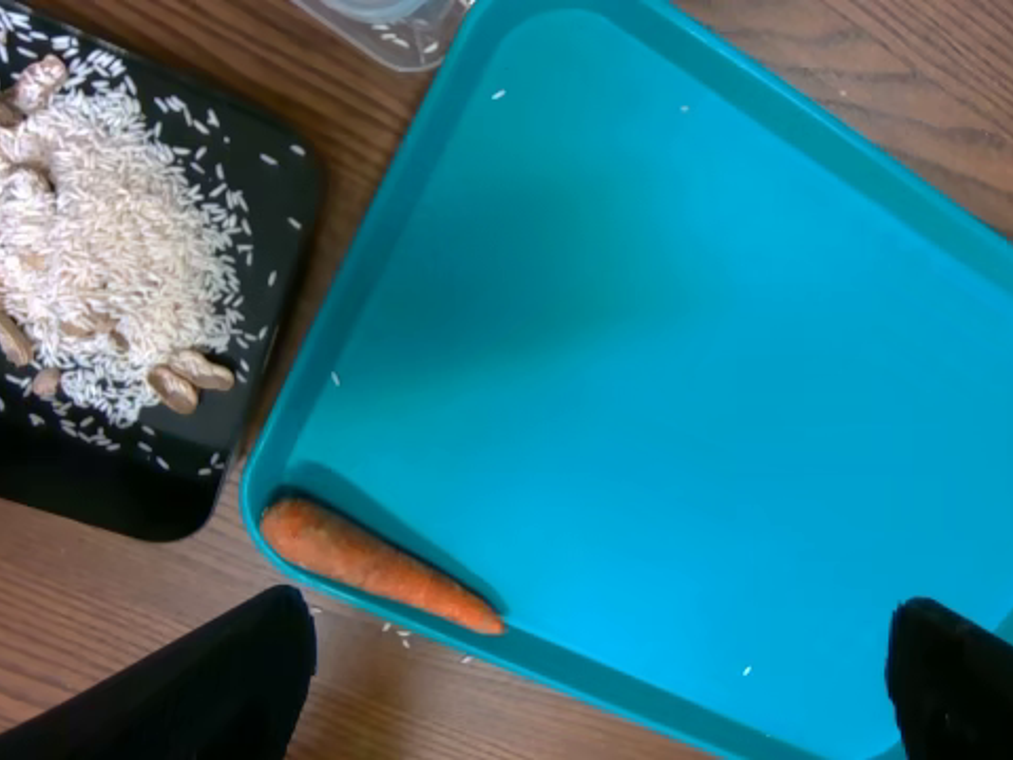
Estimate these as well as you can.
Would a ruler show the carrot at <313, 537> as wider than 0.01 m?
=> Yes
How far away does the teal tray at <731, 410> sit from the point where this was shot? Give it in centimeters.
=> Roughly 33.1 cm from the viewpoint.
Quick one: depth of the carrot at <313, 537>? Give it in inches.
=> Roughly 12.0 in from the viewpoint.
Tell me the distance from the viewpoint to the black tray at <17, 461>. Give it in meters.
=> It's about 0.300 m away.
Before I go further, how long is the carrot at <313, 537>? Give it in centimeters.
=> 12.8 cm end to end.
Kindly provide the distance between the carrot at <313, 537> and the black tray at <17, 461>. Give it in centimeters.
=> I get 13.4 cm.
